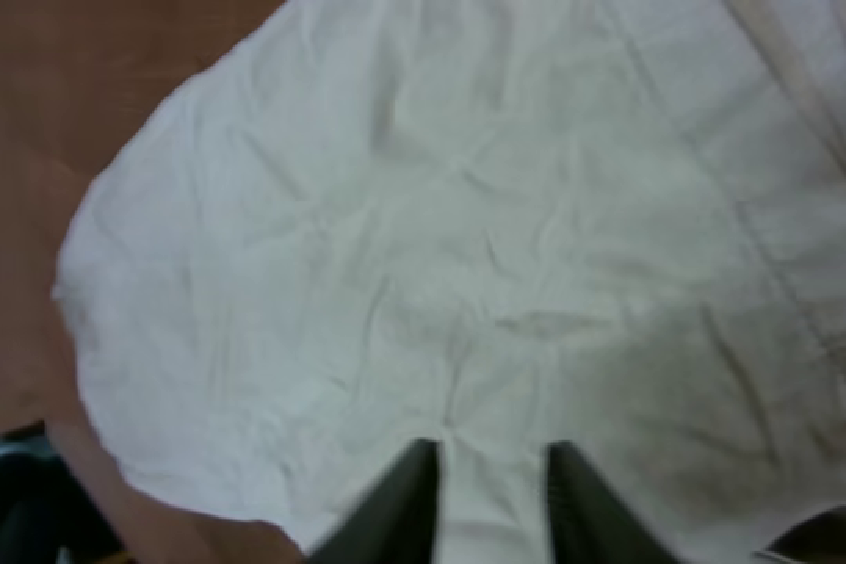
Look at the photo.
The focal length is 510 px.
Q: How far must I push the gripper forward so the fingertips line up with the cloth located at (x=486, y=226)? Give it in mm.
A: 139 mm
